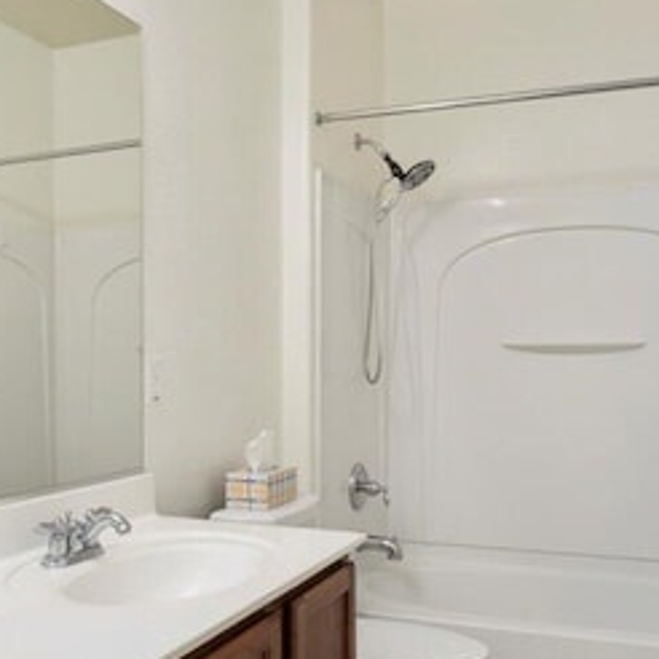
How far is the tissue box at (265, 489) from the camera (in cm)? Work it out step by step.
Opposite edges: (223, 492), (297, 488)
True size ≈ 20.1 cm
Size in the image = √((297 − 223)² + (492 − 488)²) = 74 px
Focal length ≈ 780 px
Distance from the camera = focal length × true size / size in the image = 780 × 20.1 / 74 = 211.9 cm
